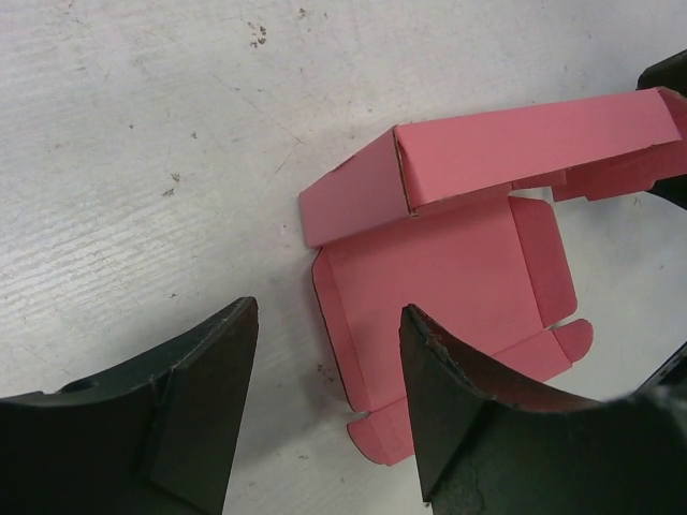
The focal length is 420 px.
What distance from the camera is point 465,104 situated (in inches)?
9.07

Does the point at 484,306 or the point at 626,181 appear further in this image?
the point at 484,306

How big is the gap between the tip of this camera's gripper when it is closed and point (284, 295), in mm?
36

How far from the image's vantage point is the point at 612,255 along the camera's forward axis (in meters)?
0.268

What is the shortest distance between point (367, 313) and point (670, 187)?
164 mm

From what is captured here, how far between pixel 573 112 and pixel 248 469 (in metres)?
0.176

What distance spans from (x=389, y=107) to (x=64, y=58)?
13.8 cm

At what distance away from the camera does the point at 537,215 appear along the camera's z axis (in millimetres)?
237

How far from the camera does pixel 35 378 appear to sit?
14.2 centimetres

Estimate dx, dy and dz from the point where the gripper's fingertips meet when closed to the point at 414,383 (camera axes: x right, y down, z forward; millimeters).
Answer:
(25, 16, -33)

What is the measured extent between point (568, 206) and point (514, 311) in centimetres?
8.0

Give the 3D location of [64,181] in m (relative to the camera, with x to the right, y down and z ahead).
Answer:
(-0.100, -0.029, 0.151)

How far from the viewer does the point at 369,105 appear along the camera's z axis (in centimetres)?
20.6

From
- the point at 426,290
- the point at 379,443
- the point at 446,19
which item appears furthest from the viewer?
the point at 446,19

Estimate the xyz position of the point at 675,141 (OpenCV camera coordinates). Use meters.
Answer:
(0.126, -0.046, 0.157)

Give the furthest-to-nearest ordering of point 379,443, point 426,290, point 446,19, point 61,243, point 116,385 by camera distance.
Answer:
point 446,19 > point 426,290 > point 379,443 > point 61,243 > point 116,385

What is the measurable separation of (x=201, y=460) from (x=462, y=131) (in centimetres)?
10.7

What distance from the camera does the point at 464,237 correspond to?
0.219 meters

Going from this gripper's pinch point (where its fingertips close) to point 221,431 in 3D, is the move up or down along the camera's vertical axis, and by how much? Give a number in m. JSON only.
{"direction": "down", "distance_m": 0.027}

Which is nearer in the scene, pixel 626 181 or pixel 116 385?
pixel 116 385

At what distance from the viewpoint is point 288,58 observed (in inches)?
7.52

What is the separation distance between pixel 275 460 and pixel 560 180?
7.44 inches

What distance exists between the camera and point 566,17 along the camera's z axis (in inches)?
10.73

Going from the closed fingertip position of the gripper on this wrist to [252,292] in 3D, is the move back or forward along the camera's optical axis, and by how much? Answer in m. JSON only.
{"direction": "forward", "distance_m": 0.025}

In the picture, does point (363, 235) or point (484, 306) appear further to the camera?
point (484, 306)

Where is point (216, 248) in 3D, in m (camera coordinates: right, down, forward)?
(-0.050, -0.006, 0.170)

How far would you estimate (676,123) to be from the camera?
158 millimetres
